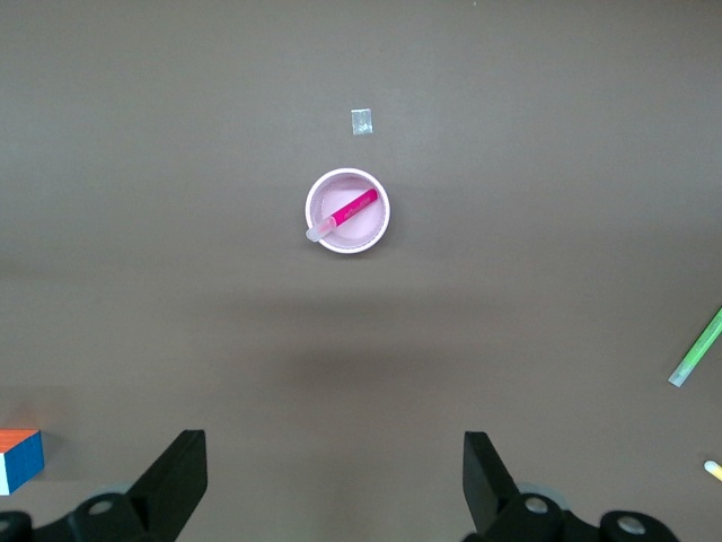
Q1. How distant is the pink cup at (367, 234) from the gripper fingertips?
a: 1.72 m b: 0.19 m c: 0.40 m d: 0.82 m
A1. c

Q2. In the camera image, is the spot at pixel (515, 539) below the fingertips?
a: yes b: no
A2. a

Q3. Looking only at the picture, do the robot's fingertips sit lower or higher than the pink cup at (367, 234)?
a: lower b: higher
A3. a

